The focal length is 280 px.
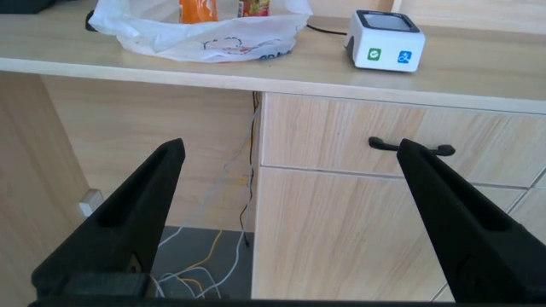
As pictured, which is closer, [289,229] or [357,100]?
[357,100]

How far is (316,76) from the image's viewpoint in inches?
15.61

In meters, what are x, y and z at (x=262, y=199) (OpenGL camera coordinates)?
(-0.018, -0.074, -0.534)

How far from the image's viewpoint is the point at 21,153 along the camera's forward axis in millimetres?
864

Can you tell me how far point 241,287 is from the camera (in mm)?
1114

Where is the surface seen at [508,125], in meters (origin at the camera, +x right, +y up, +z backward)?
(0.350, 0.052, -0.408)

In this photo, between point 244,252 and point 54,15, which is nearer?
point 54,15

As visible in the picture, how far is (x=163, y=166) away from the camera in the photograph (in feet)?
0.347

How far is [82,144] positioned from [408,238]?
1141 mm

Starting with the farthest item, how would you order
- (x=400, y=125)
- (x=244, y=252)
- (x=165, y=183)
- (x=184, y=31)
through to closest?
1. (x=244, y=252)
2. (x=400, y=125)
3. (x=184, y=31)
4. (x=165, y=183)

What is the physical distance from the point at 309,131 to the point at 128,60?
292 mm

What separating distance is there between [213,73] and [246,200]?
837mm

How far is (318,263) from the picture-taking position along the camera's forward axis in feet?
2.147

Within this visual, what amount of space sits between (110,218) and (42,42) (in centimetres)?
54.0

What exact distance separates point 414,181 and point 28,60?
518mm

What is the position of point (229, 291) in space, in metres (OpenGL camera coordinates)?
(-0.169, -0.518, -1.106)

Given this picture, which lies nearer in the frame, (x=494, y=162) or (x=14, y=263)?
(x=494, y=162)

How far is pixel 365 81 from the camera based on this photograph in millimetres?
394

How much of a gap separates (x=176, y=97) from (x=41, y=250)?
73.8 cm

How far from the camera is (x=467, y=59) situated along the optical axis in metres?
0.469

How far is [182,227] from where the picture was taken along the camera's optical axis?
4.229 ft

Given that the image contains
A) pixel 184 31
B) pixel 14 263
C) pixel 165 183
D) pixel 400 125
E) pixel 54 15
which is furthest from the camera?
pixel 14 263

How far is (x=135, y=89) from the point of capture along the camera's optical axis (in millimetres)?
902
